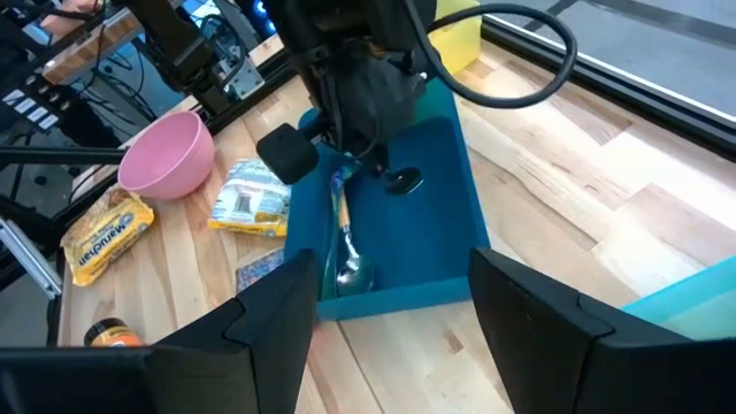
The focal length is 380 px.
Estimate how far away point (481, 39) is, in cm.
51.5
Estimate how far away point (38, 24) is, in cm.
138.1
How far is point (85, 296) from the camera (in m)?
0.544
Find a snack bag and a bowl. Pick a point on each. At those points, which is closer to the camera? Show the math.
Snack bag: at (251, 205), depth ≈ 44.7 cm
Bowl: at (175, 142), depth ≈ 60.0 cm
Depths: 44.7 < 60.0
Answer: snack bag
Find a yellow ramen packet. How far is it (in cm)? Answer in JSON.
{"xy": [116, 220], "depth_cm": 55.1}
